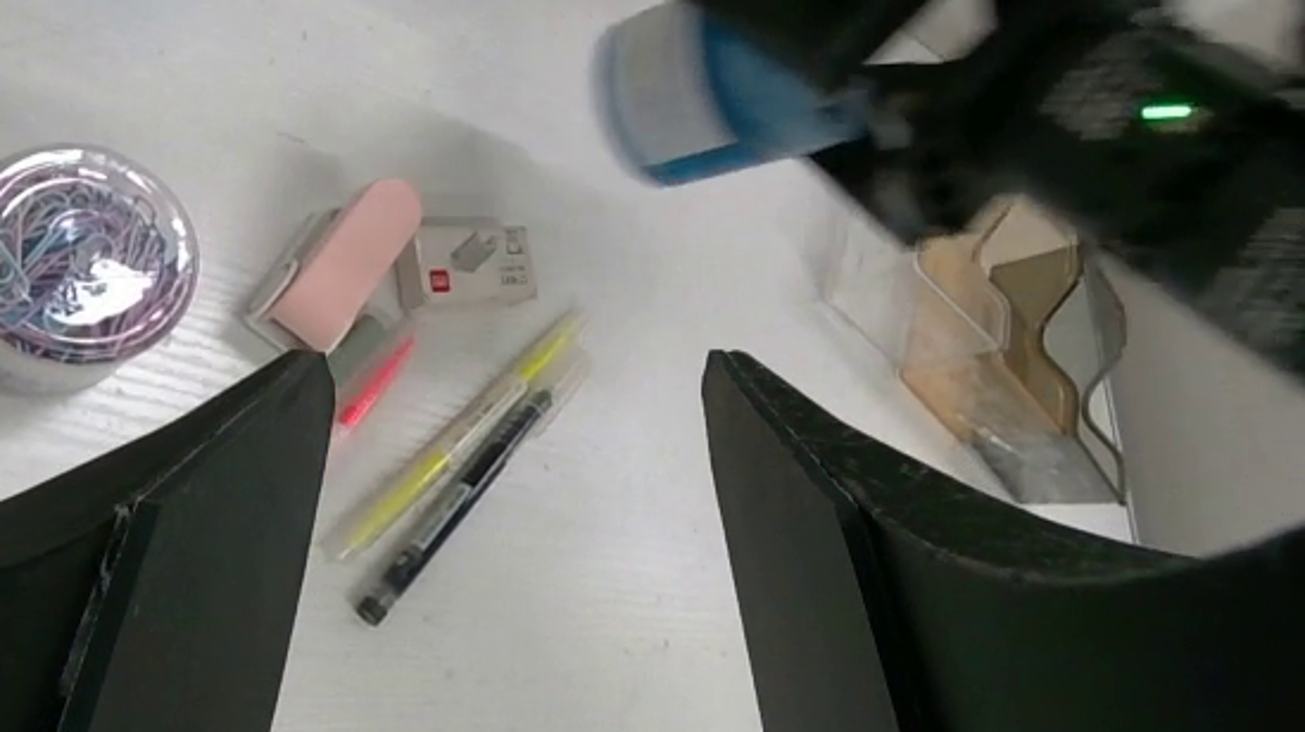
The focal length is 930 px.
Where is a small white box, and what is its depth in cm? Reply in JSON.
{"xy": [462, 264], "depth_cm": 35.4}
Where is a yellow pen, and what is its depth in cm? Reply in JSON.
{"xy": [445, 450], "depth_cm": 34.1}
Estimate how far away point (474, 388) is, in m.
0.36
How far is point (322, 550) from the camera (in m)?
0.30
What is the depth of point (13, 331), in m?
0.22
